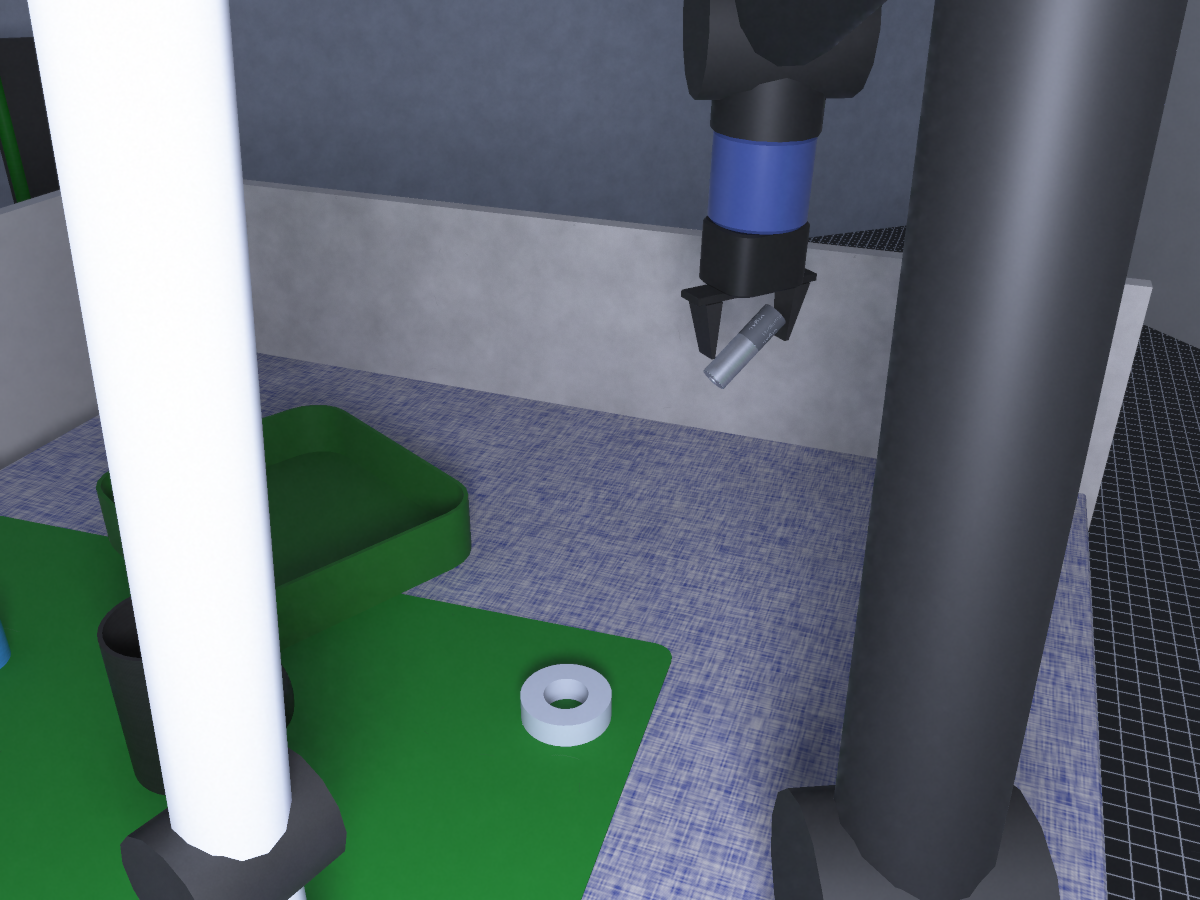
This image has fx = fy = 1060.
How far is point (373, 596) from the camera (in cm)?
87.4
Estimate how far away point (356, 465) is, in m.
1.08
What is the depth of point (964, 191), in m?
0.34
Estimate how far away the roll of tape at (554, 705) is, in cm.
74.2
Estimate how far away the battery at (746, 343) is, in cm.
80.6
